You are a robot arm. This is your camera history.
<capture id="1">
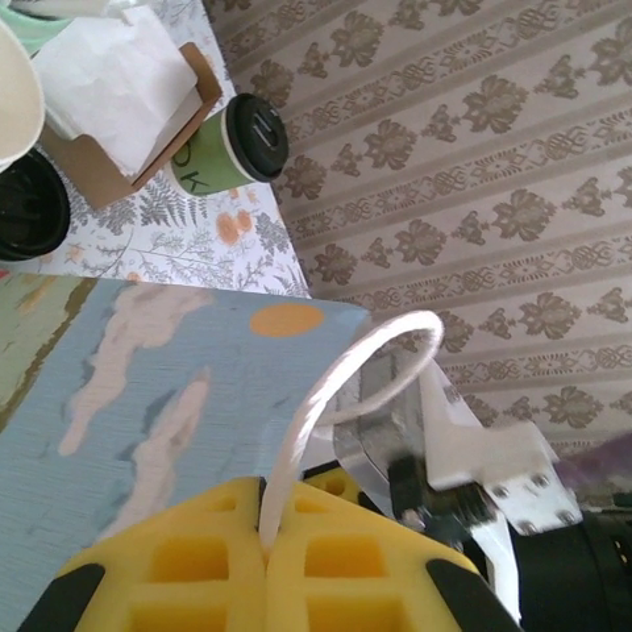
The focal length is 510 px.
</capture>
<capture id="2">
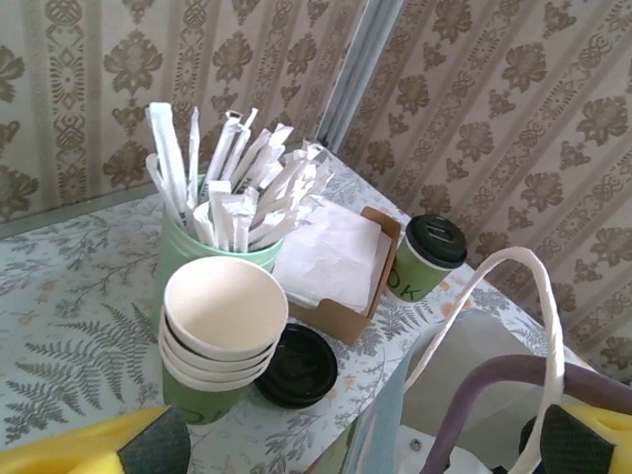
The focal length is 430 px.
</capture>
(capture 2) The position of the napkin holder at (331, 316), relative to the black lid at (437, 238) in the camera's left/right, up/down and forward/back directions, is 132 mm left, 94 mm down and 39 mm back.
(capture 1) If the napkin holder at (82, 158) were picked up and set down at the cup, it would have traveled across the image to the right.
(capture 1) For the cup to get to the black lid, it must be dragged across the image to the left.
